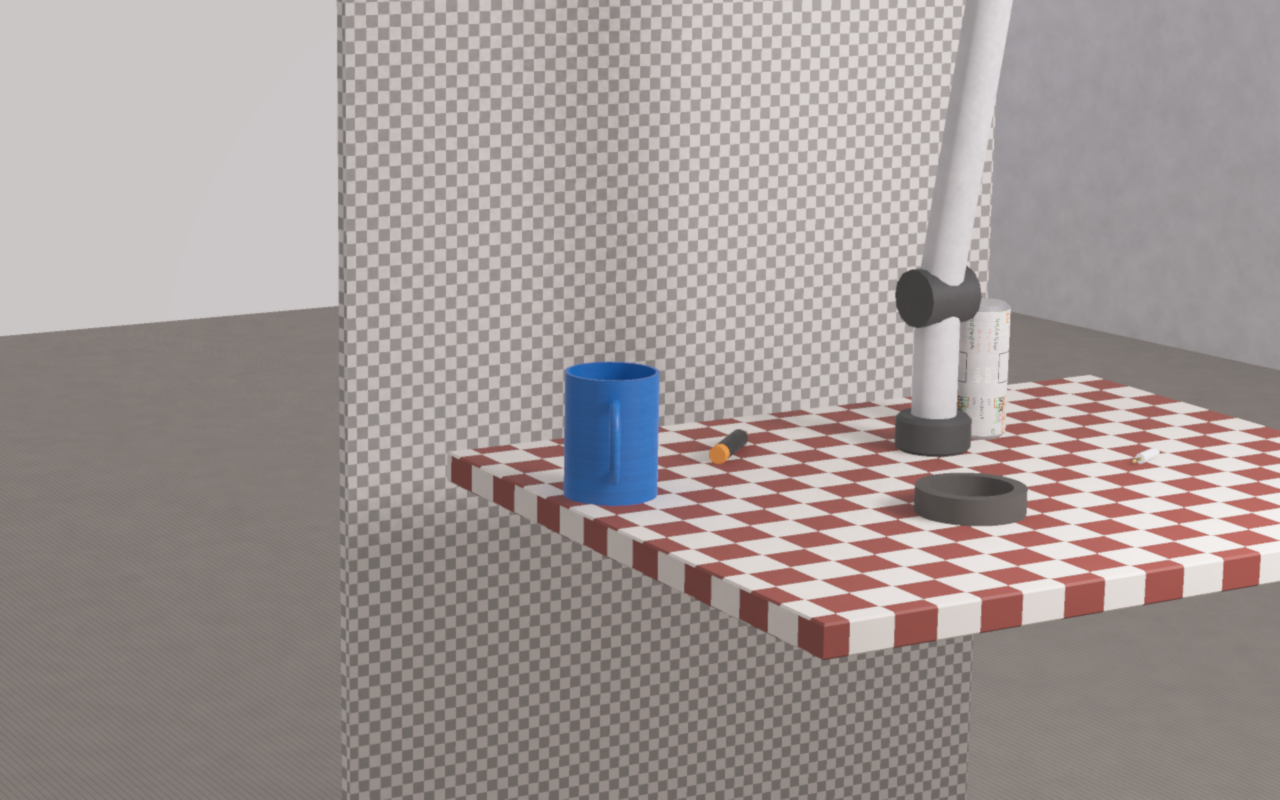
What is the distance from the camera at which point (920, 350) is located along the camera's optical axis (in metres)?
2.813

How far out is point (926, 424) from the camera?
110.52 inches

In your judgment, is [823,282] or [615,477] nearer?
[615,477]

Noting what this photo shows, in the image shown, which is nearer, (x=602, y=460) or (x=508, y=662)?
(x=602, y=460)

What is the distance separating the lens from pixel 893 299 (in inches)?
129.76

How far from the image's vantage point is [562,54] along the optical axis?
9.896 feet

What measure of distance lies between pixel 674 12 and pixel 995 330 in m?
0.507

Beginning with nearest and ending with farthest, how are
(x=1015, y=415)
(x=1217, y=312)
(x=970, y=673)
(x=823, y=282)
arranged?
(x=1015, y=415)
(x=823, y=282)
(x=970, y=673)
(x=1217, y=312)

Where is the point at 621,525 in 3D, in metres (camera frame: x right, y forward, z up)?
(-0.016, 2.549, -0.109)

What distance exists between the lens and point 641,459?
2616 millimetres

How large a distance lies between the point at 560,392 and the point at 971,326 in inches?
18.63

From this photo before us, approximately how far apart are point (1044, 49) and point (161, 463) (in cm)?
265.3

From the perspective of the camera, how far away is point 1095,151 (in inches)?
282.15

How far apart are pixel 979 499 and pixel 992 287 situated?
4.994 meters

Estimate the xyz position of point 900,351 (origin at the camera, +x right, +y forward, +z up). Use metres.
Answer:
(0.295, 3.315, 0.055)

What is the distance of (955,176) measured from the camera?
275.0cm

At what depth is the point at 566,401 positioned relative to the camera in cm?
262.5
